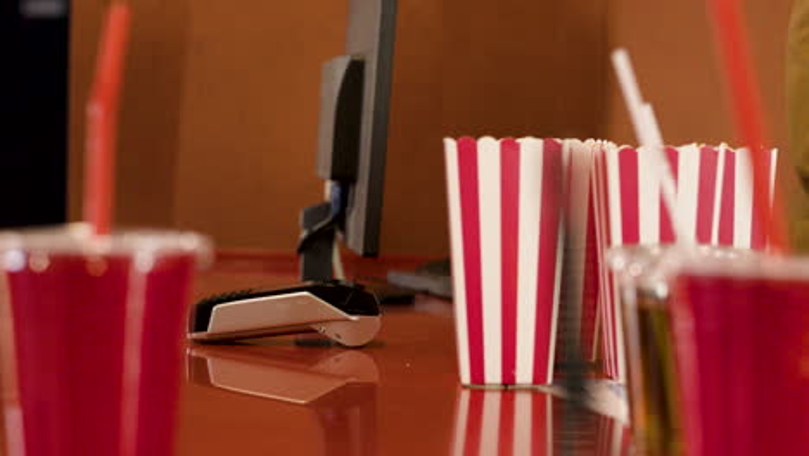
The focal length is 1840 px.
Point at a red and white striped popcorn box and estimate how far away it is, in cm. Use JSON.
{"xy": [515, 253], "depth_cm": 138.6}
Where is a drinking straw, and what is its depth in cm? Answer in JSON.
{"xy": [649, 135], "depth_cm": 92.8}
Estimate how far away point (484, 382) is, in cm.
140.1
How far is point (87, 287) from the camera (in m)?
0.904
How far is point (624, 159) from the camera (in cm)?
135.1
